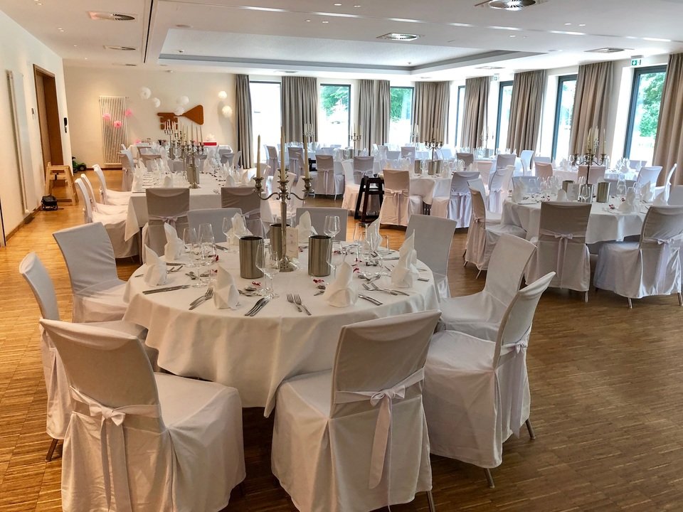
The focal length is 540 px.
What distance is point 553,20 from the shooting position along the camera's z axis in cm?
747

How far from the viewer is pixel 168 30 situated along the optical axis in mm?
9281

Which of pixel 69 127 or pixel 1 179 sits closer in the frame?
pixel 1 179

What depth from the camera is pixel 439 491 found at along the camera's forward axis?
2584 mm

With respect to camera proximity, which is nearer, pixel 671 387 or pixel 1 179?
pixel 671 387

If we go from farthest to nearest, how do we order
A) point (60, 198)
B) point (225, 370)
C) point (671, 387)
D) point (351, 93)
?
point (351, 93) → point (60, 198) → point (671, 387) → point (225, 370)

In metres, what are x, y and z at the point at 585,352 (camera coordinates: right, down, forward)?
(1.88, 0.74, 4.16)

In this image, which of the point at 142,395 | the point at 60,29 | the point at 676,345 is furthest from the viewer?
the point at 60,29

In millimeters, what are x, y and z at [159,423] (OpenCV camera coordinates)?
(-676, 623, 2014)

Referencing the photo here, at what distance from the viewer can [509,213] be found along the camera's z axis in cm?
616

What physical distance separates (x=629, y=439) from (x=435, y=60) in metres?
13.6

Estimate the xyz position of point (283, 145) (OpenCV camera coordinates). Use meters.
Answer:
(-0.28, -0.54, 2.65)

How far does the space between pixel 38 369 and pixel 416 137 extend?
1268 centimetres

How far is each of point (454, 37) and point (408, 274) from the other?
7.44 meters

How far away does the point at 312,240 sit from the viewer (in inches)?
118

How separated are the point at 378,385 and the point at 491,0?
5.74m

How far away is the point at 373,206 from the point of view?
380 inches

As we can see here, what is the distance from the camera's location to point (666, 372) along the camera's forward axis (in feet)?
12.6

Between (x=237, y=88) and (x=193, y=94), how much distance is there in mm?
1470

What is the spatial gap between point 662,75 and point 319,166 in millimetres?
7596

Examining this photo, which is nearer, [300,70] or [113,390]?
[113,390]

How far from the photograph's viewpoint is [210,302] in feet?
8.42

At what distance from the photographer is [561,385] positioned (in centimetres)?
364
